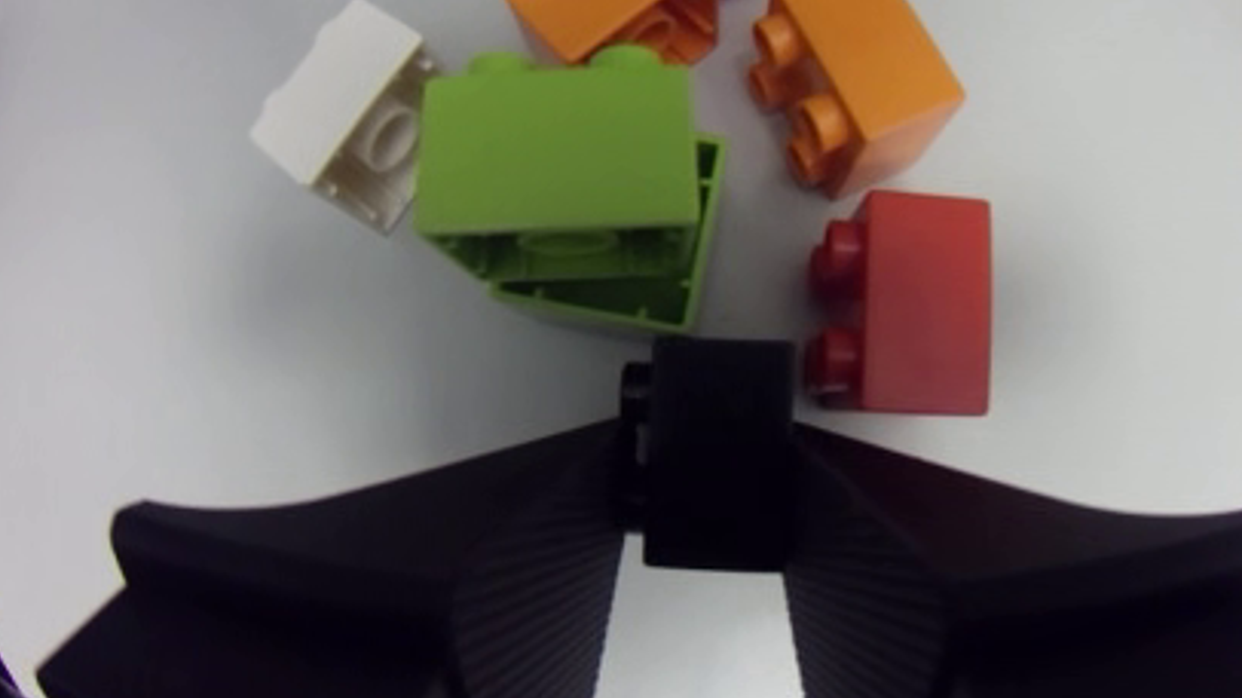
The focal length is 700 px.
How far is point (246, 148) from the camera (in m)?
0.132
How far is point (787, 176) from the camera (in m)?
0.130
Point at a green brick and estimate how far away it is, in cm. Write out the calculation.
Position in the image: (558, 148)
Endpoints: (421, 169), (694, 160)
Span in pixels = sqrt((694 - 421)^2 + (169 - 160)^2) = 273 px
Actual span: about 3.0 cm
Depth = focal length * actual span / span in pixels = 700 * 3.0 / 273 = 7.7 cm
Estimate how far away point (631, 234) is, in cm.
9.3
